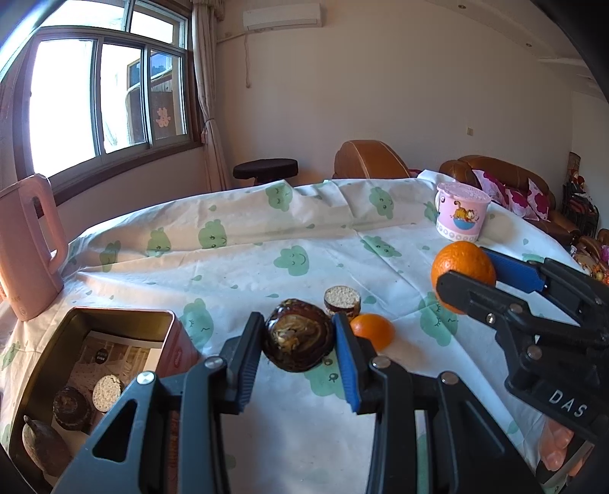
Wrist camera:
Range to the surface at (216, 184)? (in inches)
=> 84 in
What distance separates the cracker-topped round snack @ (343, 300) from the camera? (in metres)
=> 0.19 m
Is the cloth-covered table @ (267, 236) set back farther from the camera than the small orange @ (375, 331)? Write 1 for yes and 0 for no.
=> 1
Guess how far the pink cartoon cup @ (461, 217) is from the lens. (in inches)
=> 12 in
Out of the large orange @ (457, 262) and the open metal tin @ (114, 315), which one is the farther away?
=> The open metal tin
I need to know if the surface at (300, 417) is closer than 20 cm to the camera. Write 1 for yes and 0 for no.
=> 1
